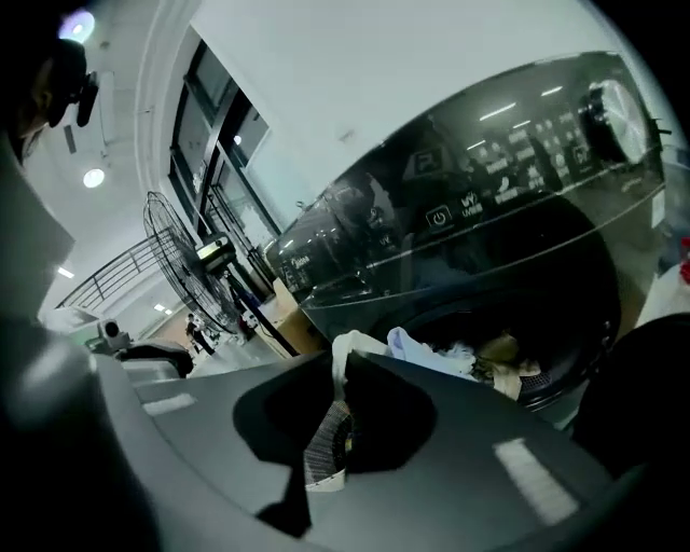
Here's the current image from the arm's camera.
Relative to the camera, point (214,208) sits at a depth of 214.0 centimeters.
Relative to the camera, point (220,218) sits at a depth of 217.6 centimeters.
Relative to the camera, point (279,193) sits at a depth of 152.7 centimeters.
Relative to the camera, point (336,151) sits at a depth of 77.8 centimeters.
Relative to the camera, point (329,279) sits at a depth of 22.3 centimeters.
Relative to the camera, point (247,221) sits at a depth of 196.4 centimeters.
